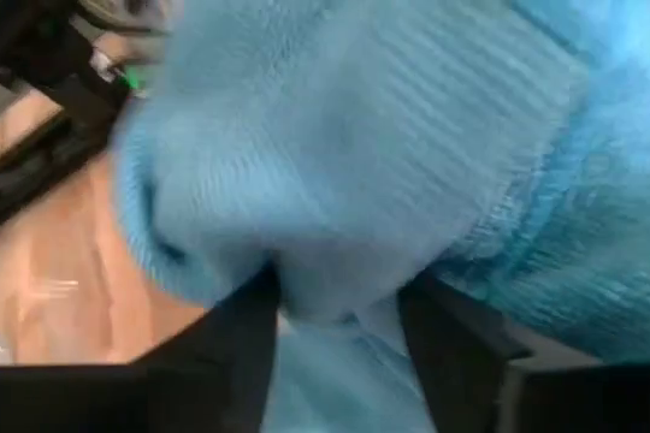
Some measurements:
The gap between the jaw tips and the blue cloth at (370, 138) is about 4.4 centimeters.
